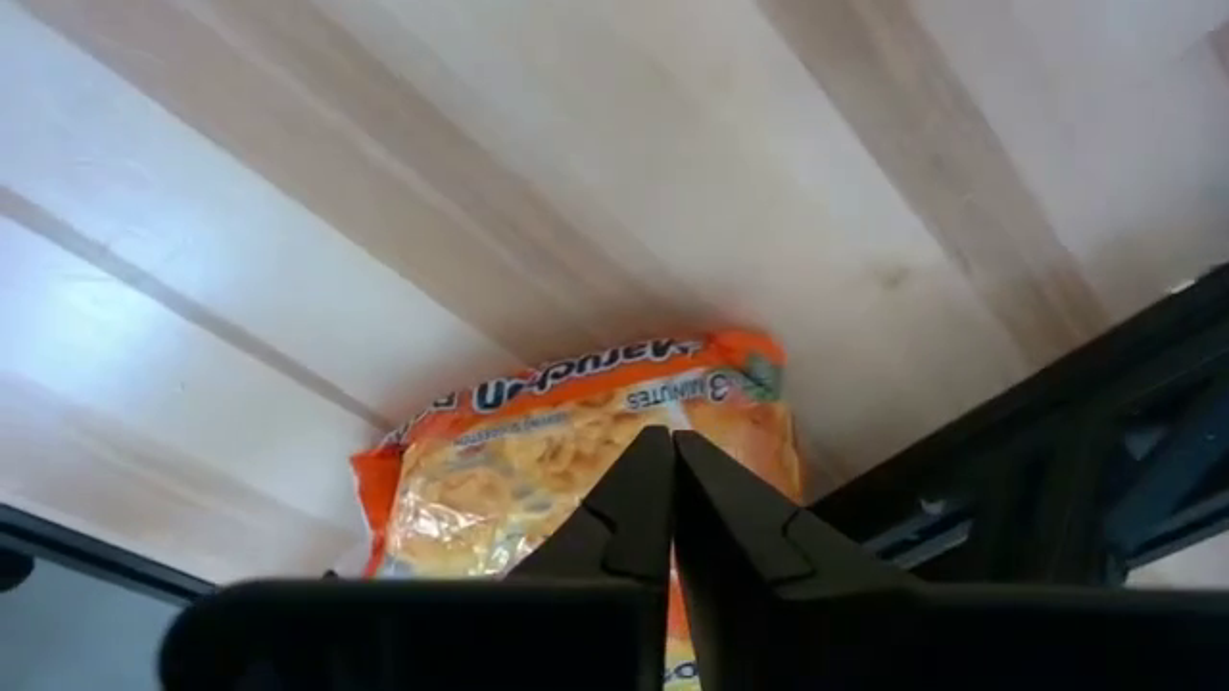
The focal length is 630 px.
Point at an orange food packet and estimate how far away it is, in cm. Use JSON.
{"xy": [481, 476], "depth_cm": 13.7}
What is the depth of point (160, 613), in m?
0.21
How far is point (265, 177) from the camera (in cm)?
12.4
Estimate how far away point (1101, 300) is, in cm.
14.9
